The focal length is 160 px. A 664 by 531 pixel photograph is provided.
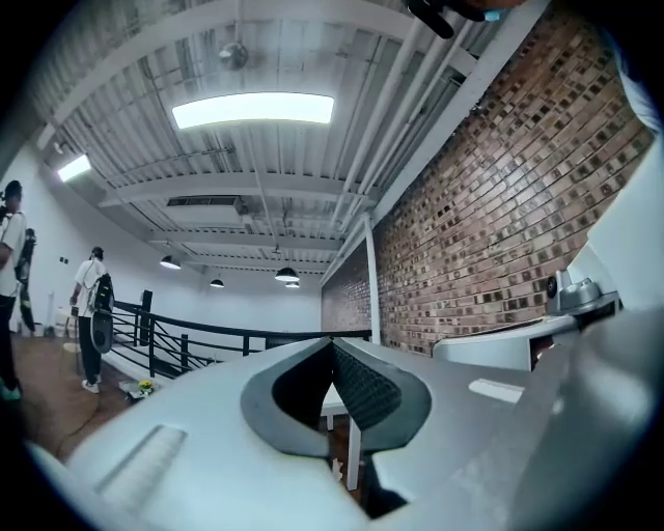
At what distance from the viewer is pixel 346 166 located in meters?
1.891

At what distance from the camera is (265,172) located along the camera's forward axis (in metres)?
1.894

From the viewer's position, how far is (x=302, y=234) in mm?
3710

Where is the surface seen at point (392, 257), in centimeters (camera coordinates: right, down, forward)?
(68.6, -5.3, 170.5)

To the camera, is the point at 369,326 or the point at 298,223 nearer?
the point at 369,326

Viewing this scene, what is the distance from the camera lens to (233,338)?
4.975 m

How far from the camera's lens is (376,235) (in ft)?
6.992

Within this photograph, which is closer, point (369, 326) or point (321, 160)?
point (321, 160)

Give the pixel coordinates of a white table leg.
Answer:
(355, 456)

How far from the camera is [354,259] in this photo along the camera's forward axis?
9.887 ft

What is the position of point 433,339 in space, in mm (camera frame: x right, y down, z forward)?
(778, 595, 1014)

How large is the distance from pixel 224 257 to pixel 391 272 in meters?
5.325

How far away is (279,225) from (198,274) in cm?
463.3

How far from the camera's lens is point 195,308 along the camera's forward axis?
4.654m

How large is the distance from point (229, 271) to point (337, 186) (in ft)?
17.973

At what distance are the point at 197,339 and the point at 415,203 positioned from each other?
712.4 centimetres

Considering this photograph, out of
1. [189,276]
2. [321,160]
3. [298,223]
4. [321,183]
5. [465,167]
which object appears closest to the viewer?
[465,167]

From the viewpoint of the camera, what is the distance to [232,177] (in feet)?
5.843
